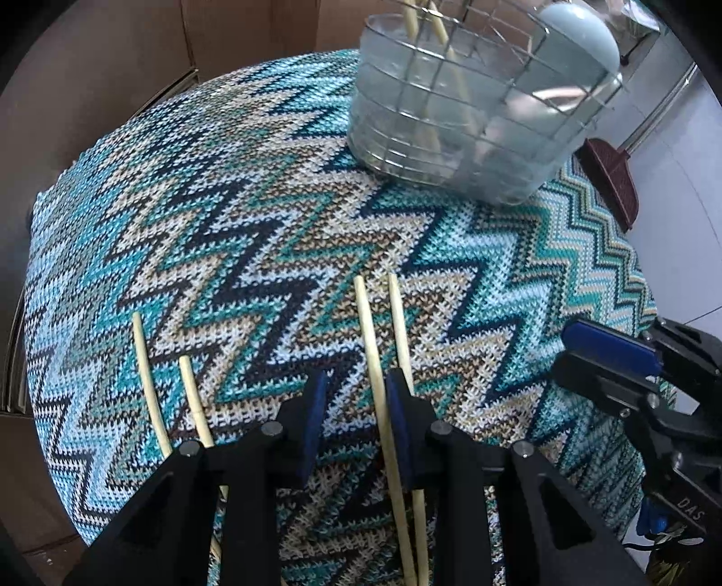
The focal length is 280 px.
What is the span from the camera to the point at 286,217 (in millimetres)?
145

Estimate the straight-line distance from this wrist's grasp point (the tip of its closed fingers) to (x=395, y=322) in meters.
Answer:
0.032

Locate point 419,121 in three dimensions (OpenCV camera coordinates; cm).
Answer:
(3.2, -9.4, 11.7)

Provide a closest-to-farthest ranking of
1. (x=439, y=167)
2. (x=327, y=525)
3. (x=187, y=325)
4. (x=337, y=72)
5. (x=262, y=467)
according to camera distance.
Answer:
(x=262, y=467)
(x=327, y=525)
(x=187, y=325)
(x=439, y=167)
(x=337, y=72)

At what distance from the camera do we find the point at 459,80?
88 millimetres

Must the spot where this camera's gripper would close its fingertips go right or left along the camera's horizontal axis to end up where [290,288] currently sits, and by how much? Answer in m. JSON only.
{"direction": "left", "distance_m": 0.032}

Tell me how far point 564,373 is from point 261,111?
257 millimetres

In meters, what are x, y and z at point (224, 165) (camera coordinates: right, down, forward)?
(-0.088, -0.092, 0.151)

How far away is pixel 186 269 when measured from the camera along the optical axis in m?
0.128

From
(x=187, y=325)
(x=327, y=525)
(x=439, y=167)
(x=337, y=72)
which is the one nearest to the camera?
(x=327, y=525)

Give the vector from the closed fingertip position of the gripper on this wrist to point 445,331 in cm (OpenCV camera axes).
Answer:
(4.6, -2.0, 0.7)

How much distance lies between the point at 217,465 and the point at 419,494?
0.094 metres

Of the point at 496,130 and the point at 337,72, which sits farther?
the point at 337,72

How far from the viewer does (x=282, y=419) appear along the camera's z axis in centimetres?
8.5

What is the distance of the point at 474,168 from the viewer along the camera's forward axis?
5.56 inches

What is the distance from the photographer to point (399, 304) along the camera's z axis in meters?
0.135

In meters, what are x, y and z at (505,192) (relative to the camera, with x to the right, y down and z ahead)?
(0.100, -0.075, 0.157)

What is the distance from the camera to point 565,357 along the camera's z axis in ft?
0.280

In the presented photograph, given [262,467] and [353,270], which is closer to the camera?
[262,467]

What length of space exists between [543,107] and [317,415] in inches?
6.83

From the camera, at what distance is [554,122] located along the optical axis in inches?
3.66

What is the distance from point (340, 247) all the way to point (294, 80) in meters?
0.188

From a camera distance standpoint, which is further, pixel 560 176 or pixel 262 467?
pixel 560 176

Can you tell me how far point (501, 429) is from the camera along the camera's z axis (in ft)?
0.408

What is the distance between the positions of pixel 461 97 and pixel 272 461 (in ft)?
0.531

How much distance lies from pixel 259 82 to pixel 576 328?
0.994ft

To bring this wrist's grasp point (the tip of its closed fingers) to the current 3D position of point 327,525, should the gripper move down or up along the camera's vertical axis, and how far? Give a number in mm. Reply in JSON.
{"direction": "down", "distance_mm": 71}
